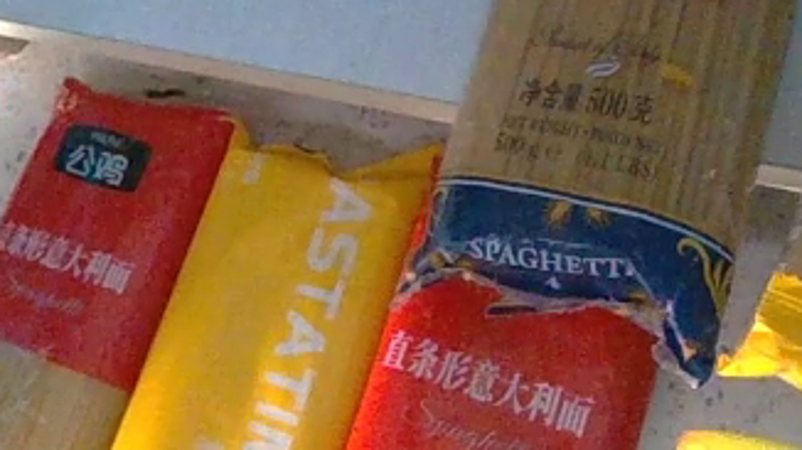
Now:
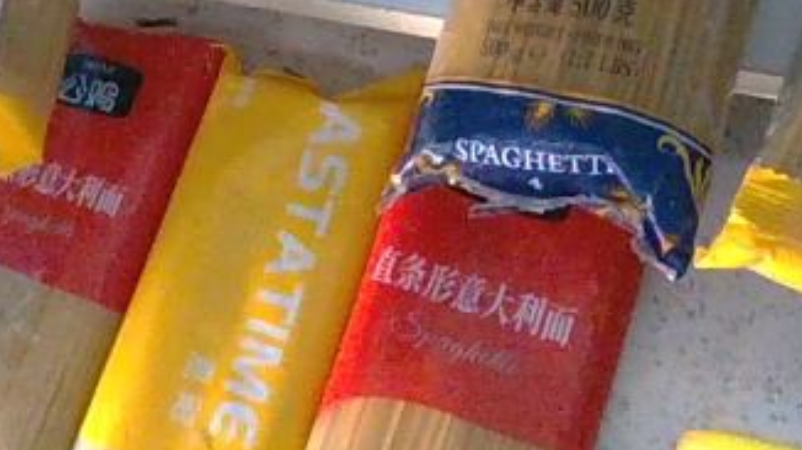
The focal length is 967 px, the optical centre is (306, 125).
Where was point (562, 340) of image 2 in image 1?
[577, 431]
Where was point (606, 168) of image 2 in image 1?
[625, 271]
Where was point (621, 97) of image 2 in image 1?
[638, 198]
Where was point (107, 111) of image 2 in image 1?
[114, 185]
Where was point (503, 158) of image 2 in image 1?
[519, 258]
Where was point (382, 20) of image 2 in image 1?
[394, 103]
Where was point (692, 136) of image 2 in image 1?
[712, 238]
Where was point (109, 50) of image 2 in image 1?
[117, 121]
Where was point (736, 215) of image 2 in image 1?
[761, 323]
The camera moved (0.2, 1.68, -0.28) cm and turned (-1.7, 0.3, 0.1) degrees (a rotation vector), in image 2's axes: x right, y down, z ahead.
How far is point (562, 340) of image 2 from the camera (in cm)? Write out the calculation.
Same point in image 1: (577, 431)
Lens distortion: small
Corrected for the turn = (577, 431) rotated by (1.7, -0.3, -0.1) degrees = (570, 399)
Parallax in y = 399 − 340 = 59 px
Pixels from centre = 399 − 125 = 274 px
Depth = (focal length × move down − pixels from centre × move ahead) ÷ parallax = (967 × 1.68 − 274 × (-0.28)) ÷ 59 = (1624.56 − (-76.72)) ÷ 59 = 1701.28 ÷ 59 = 28.8 cm
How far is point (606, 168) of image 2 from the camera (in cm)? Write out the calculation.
Same point in image 1: (625, 271)
Lens distortion: small
Corrected for the turn = (625, 271) rotated by (1.7, -0.3, -0.1) degrees = (618, 241)
Parallax in y = 241 − 168 = 73 px
Pixels from centre = 241 − 125 = 116 px
Depth = (focal length × move down − pixels from centre × move ahead) ÷ parallax = (967 × 1.68 − 116 × (-0.28)) ÷ 73 = (1624.56 − (-32.48)) ÷ 73 = 1657.04 ÷ 73 = 22.7 cm
